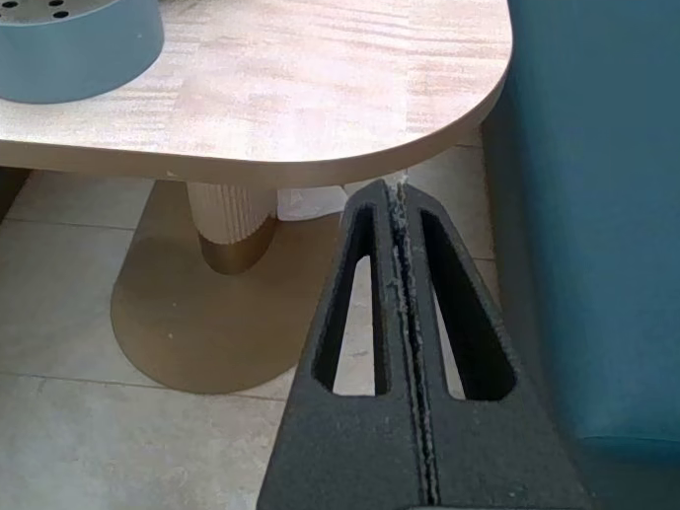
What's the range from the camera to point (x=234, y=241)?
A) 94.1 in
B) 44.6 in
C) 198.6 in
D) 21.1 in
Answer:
B
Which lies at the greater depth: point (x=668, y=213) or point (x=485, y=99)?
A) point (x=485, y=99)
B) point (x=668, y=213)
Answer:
B
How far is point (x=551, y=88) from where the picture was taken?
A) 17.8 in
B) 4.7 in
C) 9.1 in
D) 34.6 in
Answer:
D
